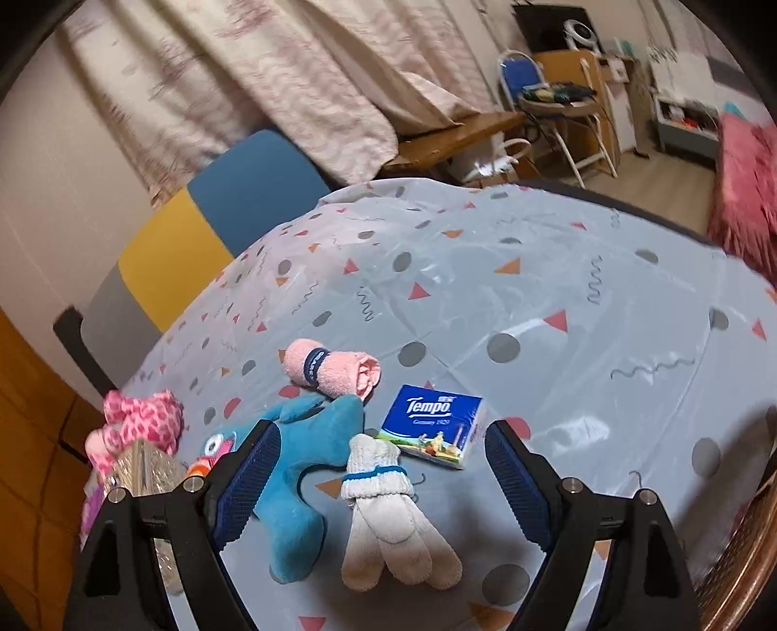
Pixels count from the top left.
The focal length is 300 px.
To get the teal plush seen at (310,457) onto the worktop seen at (484,291), is the required image direction down or up?
Answer: Up
Measured against the teal plush seen at (310,457), does the blue-and-white tissue pack seen at (434,425) sit left or right in the frame?
Answer: Right
Which side of the pink rolled towel seen at (335,372) is the worktop seen at (484,291) on in the image, left or right?
Answer: Right
In camera depth, does carrying the blue-and-white tissue pack seen at (434,425) to the worktop seen at (484,291) take it farther from the lens or closer to the lens?
Answer: Farther
Looking at the gripper camera image, is the pink rolled towel seen at (335,372) narrower than 0.8in? Yes or no?
Answer: No
